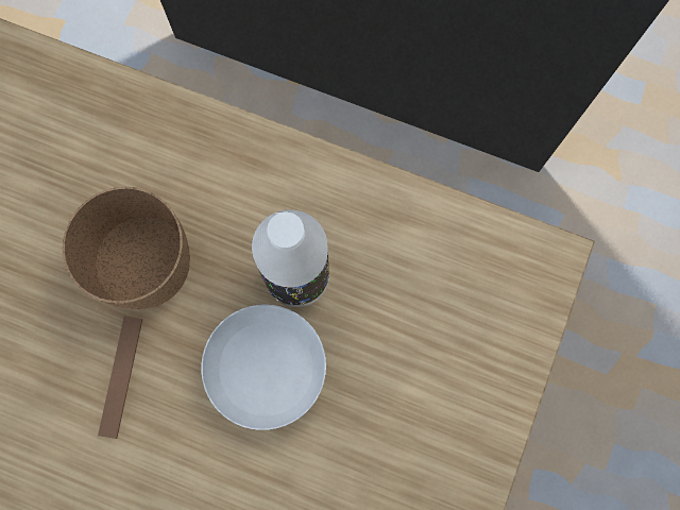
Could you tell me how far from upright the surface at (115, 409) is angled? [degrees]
89°
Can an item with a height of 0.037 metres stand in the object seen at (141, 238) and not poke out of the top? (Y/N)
Y
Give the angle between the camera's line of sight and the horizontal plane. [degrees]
77°
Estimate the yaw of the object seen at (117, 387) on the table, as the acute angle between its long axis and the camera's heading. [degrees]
9°
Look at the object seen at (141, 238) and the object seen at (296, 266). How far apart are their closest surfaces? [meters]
0.072 metres
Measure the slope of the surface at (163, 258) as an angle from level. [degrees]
0°
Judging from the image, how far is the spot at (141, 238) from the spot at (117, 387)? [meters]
0.156 metres
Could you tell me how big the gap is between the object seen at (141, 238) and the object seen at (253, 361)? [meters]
0.057 metres
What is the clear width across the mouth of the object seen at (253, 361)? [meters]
0.120 metres
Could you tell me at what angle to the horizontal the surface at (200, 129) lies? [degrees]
0°
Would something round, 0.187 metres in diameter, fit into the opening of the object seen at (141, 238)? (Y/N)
N
